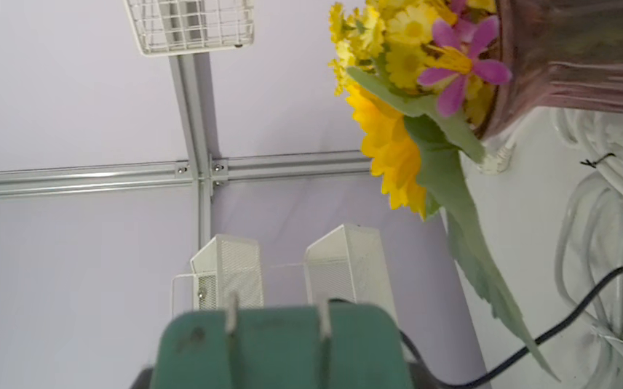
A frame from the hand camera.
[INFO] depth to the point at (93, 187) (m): 0.81
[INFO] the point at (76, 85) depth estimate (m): 0.62
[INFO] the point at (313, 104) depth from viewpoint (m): 0.75
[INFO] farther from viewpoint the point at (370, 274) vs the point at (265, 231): point at (265, 231)
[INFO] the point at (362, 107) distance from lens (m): 0.25
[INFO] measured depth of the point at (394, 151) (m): 0.23
